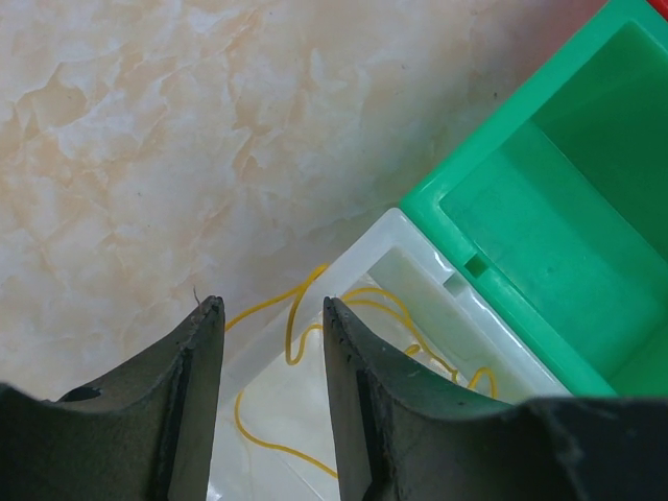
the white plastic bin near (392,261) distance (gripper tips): 2.0in
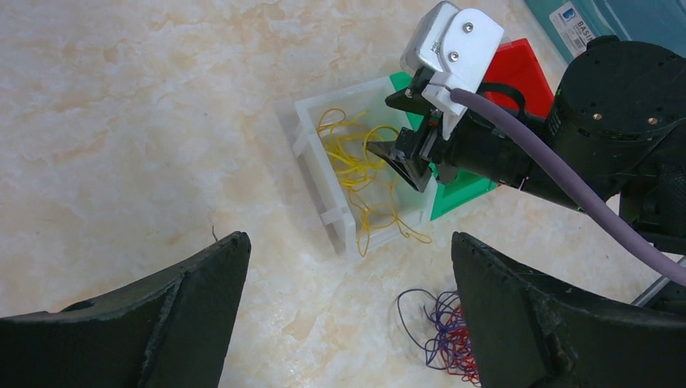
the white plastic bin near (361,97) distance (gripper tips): 11.2in
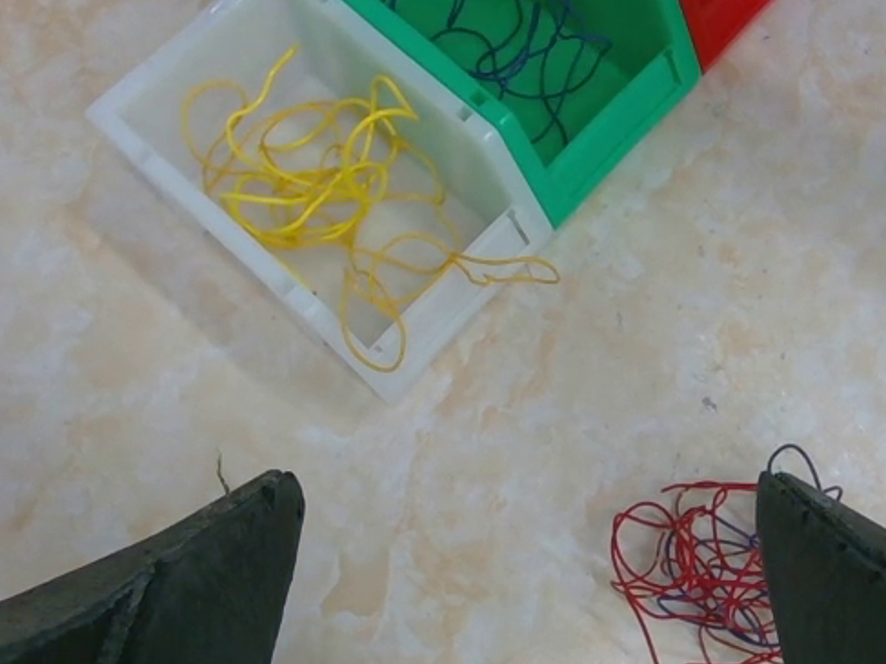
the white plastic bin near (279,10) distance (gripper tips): 13.0in
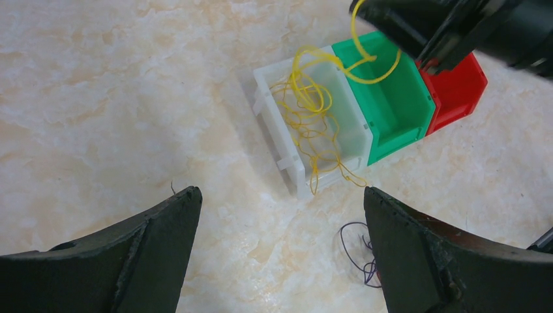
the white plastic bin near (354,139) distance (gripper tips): 11.3in
